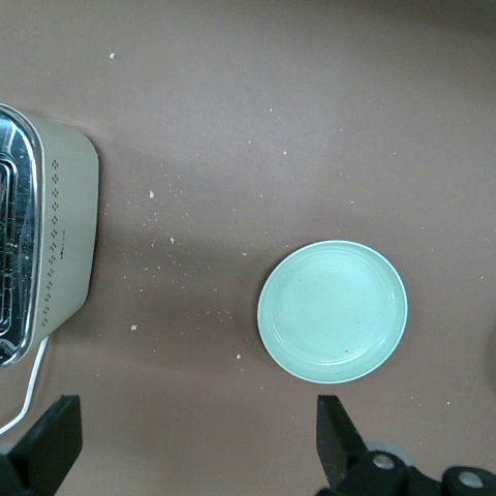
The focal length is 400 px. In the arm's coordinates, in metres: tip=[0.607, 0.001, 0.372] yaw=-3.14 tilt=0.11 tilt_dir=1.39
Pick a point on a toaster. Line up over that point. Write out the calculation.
Toaster: at (17, 171)
Where the gripper would land: (223, 243)
Offset right in the picture ≈ -0.171 m
Offset up in the picture ≈ 0.098 m
Picture right, in the arm's axes = (cos(yaw), sin(yaw)) = (cos(-3.14), sin(-3.14)) = (-1.000, -0.002)
Picture up, in the arm's axes = (-sin(yaw), cos(yaw)) = (0.002, -1.000)
Move = offset right * picture right + offset up * picture up = -0.171 * (-1.000, -0.002) + 0.098 * (0.002, -1.000) = (0.171, -0.098) m
New position = tip + move = (0.607, 0.001) + (0.171, -0.098) = (0.778, -0.097) m
Distance to move = sqrt(0.171^2 + (-0.098)^2) = 0.197 m
Lined up before moving (within 0.02 m)? 0.197 >= 0.02, so no
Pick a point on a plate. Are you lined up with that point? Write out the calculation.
Plate: at (333, 304)
Where the gripper would land: (223, 243)
Offset right in the picture ≈ 0.148 m
Offset up in the picture ≈ -0.086 m
Picture right, in the arm's axes = (cos(yaw), sin(yaw)) = (cos(-3.14), sin(-3.14)) = (-1.000, -0.002)
Picture up, in the arm's axes = (-sin(yaw), cos(yaw)) = (0.002, -1.000)
Move = offset right * picture right + offset up * picture up = 0.148 * (-1.000, -0.002) + (-0.086) * (0.002, -1.000) = (-0.148, 0.086) m
New position = tip + move = (0.607, 0.001) + (-0.148, 0.086) = (0.459, 0.087) m
Distance to move = sqrt((-0.148)^2 + 0.086^2) = 0.171 m
Lined up (within 0.02 m)? 0.171 >= 0.02, so no
